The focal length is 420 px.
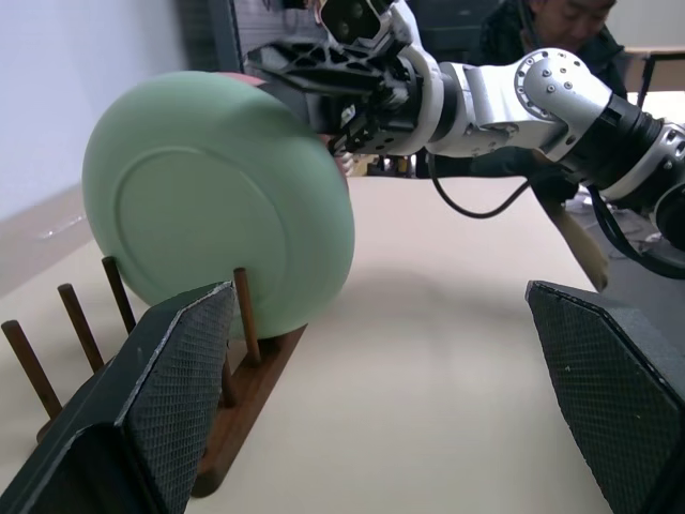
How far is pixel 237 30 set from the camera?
988 mm

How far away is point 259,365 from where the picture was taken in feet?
0.96

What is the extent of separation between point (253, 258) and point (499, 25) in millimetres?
962

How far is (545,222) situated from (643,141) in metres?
0.24

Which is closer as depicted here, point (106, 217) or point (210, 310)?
point (210, 310)

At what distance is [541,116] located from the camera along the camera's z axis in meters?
0.28

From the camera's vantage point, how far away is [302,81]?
21.4 centimetres

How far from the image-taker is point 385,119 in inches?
10.14

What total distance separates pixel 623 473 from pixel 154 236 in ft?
0.85

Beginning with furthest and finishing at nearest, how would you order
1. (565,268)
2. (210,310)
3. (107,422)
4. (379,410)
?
(565,268)
(379,410)
(210,310)
(107,422)

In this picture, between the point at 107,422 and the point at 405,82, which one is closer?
the point at 107,422

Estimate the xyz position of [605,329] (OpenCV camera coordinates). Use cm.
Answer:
(4.5, 1.2, 7.2)

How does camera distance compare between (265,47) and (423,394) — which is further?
(423,394)

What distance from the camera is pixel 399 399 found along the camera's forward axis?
0.932 feet

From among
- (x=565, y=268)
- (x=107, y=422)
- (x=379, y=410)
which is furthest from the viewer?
(x=565, y=268)

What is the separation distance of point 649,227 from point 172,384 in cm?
35.2

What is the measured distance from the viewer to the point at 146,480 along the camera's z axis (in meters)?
0.06

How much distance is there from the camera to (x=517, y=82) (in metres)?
0.29

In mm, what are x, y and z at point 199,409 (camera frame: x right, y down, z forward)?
(-26, 28, 78)

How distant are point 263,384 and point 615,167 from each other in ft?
0.94

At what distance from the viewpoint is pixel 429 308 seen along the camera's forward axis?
37.4 centimetres

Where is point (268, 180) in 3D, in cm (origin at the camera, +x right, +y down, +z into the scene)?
(-4.1, -4.4, 23.3)

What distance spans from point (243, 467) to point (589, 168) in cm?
30.8
